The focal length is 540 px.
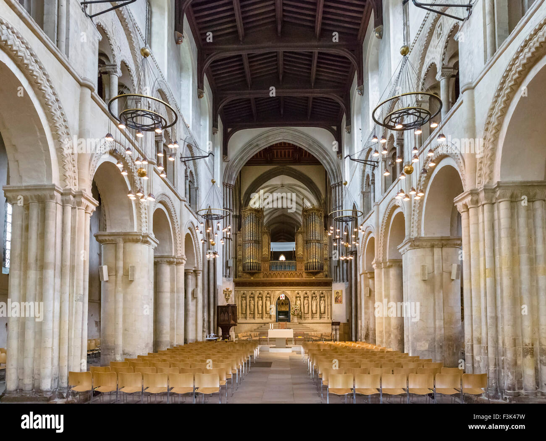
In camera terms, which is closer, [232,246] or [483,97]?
[483,97]

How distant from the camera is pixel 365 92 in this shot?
25.3 m

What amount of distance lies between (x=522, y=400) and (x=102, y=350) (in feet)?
35.5

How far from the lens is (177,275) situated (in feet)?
69.7

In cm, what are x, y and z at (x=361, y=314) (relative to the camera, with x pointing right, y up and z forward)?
(433, -456, 2617)

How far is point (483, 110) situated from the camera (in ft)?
35.5

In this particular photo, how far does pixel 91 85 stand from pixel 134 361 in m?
6.08

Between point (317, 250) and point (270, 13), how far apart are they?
19.5m

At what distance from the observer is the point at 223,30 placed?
2525 cm

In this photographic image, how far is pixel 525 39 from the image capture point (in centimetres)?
909

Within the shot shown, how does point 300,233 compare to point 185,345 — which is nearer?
point 185,345

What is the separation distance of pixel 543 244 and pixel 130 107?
479 inches

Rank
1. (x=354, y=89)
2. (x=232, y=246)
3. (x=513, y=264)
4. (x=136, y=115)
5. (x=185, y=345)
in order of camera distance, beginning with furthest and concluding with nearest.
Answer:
1. (x=232, y=246)
2. (x=354, y=89)
3. (x=185, y=345)
4. (x=136, y=115)
5. (x=513, y=264)

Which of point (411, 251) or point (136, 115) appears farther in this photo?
point (411, 251)

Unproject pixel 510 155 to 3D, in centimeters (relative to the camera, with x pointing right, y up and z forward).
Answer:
(449, 124, 1017)

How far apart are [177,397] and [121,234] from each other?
6.03 metres

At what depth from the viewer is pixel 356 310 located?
2931 centimetres

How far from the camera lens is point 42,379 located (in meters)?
9.59

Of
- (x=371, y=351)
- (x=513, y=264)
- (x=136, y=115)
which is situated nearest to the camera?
(x=513, y=264)

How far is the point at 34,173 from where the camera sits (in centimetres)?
1013

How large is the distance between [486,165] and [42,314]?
8887 millimetres

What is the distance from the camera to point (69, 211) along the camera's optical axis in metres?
10.5

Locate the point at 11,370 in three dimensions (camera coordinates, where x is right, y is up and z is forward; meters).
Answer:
(-4.65, -2.67, 9.56)
